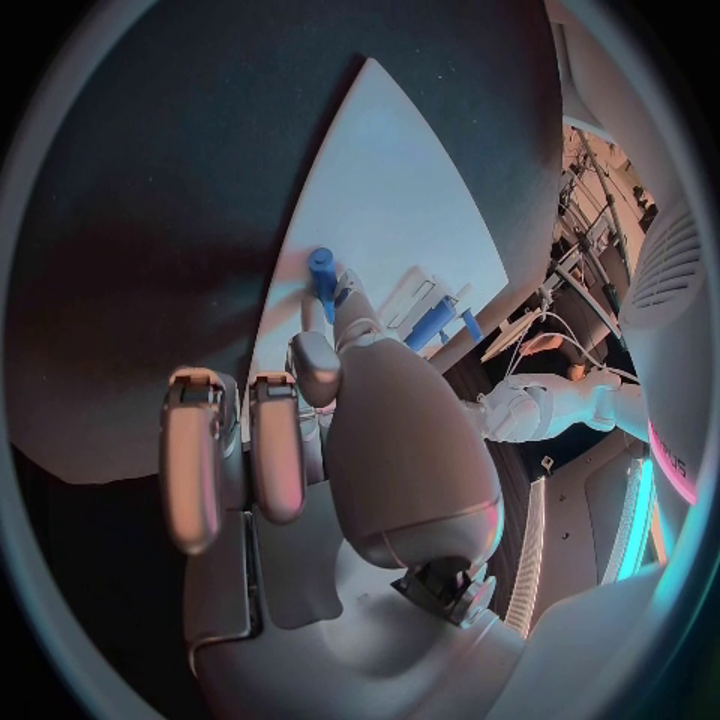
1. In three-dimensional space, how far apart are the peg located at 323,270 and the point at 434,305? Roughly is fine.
122 millimetres
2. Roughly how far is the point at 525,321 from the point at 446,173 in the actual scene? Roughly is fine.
1766 millimetres
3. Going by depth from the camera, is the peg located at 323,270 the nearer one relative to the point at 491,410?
yes
